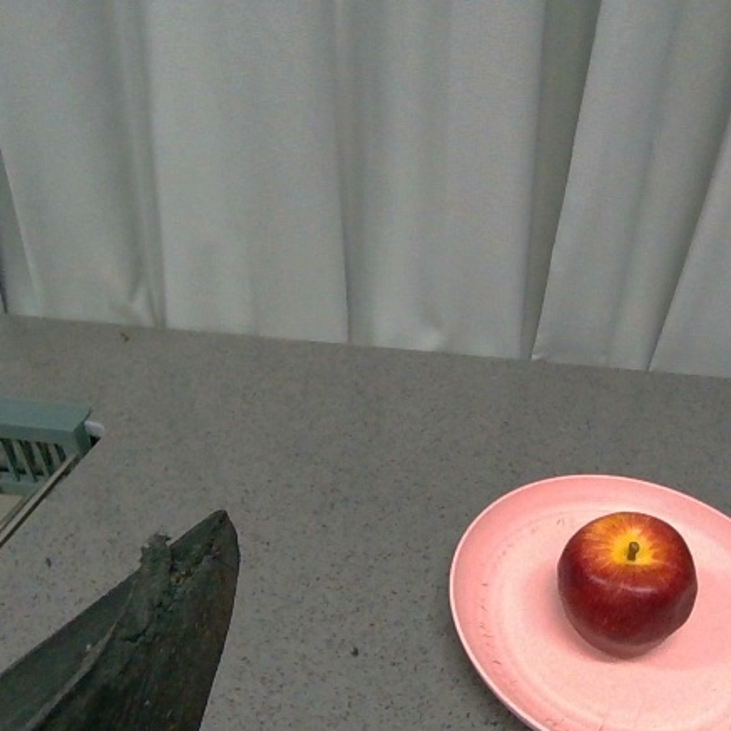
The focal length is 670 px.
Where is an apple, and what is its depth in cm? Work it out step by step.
Location: (624, 569)
Opposite edges: (571, 623), (681, 537)
Apparent size = sqrt((681 - 571)^2 + (623 - 537)^2) = 140 px
Real size ≈ 8.2 cm
Distance = focal length * real size / apparent size = 670 * 8.2 / 140 = 39.2 cm
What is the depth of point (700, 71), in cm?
56.6
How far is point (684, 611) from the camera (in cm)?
37.9
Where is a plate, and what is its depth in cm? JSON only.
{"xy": [725, 693], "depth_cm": 39.0}
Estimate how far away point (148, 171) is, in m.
0.669
